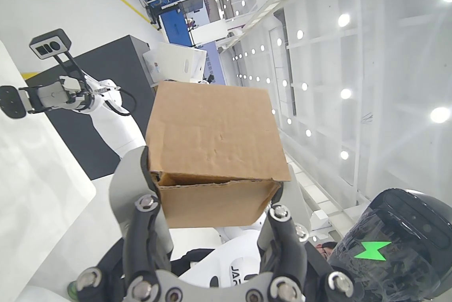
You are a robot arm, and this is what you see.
Prompt: check: width of the carton < 12cm?
Response: yes

